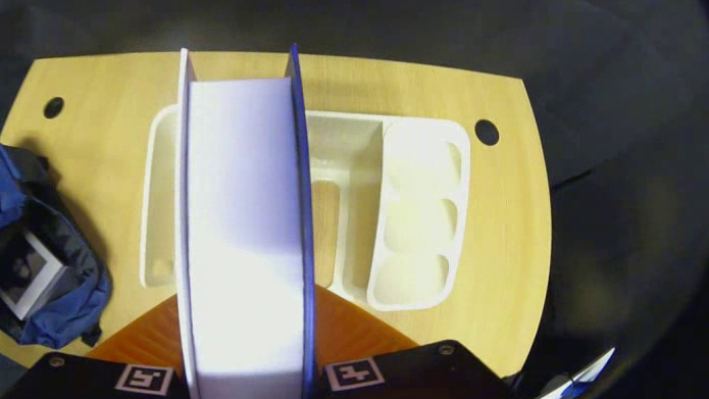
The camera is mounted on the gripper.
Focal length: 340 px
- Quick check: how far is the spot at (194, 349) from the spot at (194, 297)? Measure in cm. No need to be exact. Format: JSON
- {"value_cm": 2}
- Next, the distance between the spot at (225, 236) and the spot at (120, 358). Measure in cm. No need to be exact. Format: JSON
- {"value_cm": 6}
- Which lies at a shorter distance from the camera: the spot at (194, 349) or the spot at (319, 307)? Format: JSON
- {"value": "spot at (194, 349)"}
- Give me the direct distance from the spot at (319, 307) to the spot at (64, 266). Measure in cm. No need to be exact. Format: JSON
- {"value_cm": 45}
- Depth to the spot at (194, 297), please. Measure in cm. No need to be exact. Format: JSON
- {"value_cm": 10}
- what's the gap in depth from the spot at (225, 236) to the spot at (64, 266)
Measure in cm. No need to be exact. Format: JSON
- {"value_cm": 23}
